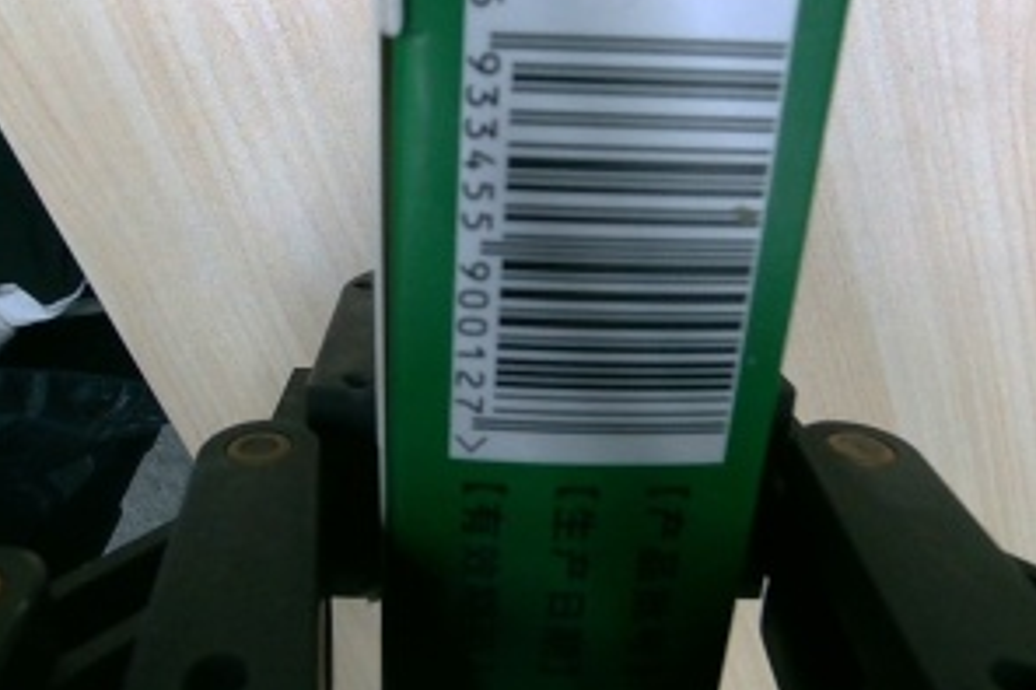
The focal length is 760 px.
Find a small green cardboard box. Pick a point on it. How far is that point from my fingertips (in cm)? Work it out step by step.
Where the fingertips would meet: pixel (510, 323), depth ≈ 11.2 cm
Small green cardboard box: pixel (603, 295), depth ≈ 6.2 cm
Ahead = object depth − fingertip depth = 6.2 − 11.2 = -5.0 cm
Right of the fingertips ≈ 0.4 cm
Down from the fingertips ≈ -0.5 cm
Total distance = √(ahead² + right² + down²) = √((-5.0)² + 0.4² + (-0.5)²) = 5.0 cm
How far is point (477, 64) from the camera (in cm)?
5.6
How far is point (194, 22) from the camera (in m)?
0.182
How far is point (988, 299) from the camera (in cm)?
19.1
